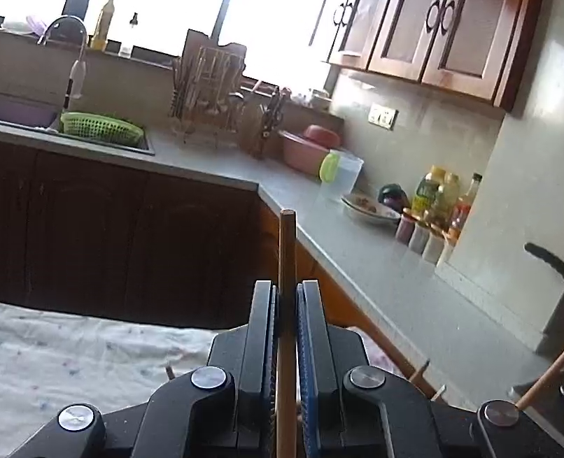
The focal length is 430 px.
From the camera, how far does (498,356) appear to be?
732 millimetres

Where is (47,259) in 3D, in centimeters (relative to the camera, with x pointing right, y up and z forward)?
(-74.3, -11.1, 123.3)

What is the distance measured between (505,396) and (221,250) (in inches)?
40.78

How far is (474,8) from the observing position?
0.986 m

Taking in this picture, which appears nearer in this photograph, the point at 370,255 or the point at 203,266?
the point at 370,255

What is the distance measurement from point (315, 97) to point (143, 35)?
2.854 ft

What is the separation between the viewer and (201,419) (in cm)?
7.3

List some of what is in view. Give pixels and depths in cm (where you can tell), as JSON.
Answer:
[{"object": "flowered cloth", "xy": [1, 370], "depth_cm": 41.6}, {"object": "pale wooden chopstick", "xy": [285, 247]}]

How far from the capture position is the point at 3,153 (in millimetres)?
1050

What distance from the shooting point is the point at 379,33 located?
135.8 centimetres

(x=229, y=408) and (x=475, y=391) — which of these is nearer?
(x=229, y=408)

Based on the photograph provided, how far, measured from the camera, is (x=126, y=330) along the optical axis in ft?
1.899

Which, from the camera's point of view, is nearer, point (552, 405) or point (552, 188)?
point (552, 405)

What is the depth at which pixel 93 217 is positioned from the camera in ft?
4.059

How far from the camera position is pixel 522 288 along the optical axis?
0.853 metres

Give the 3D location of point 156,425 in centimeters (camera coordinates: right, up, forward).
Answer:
(-2.1, -3.4, 6.5)

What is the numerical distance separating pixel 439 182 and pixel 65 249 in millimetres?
1223

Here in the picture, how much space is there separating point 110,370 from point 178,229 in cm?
88.8
